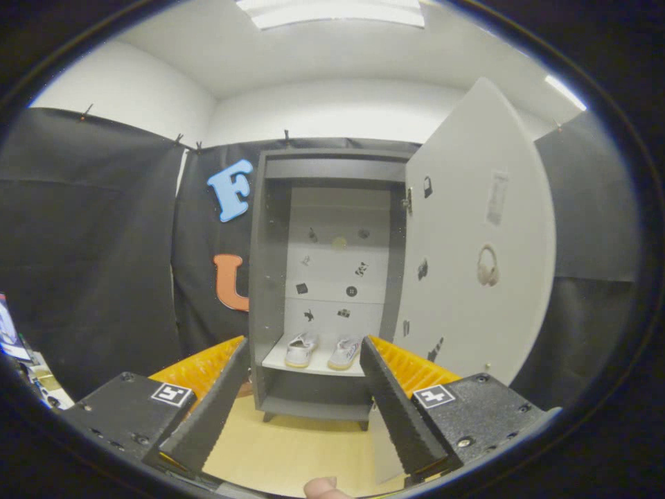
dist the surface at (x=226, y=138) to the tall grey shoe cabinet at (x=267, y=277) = 160.9 cm
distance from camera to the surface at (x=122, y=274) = 67.1 cm
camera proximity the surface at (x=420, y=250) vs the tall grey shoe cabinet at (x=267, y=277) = the surface at (x=420, y=250)
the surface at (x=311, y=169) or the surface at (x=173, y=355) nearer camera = the surface at (x=311, y=169)
